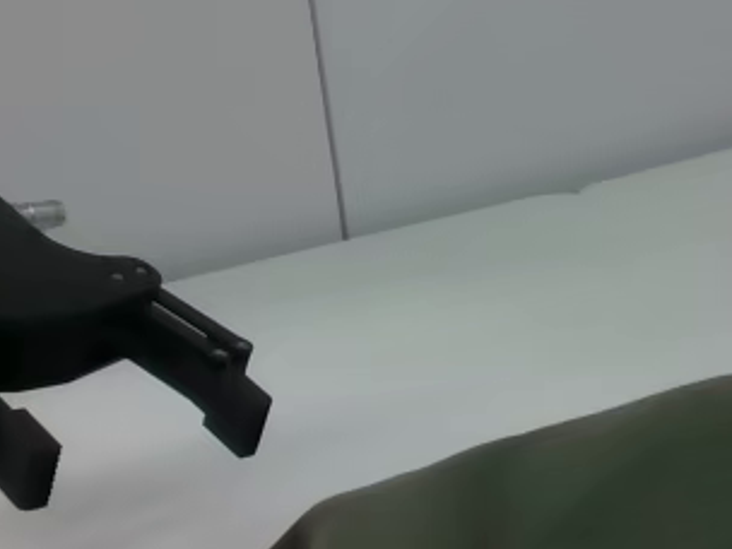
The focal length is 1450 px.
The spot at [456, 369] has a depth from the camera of 66.6 centimeters.
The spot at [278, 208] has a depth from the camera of 94.7 centimeters.
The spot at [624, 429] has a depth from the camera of 41.9 centimeters.
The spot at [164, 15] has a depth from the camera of 89.6 centimeters.
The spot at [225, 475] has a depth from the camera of 57.9 centimeters.
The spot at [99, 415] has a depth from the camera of 67.5 centimeters.
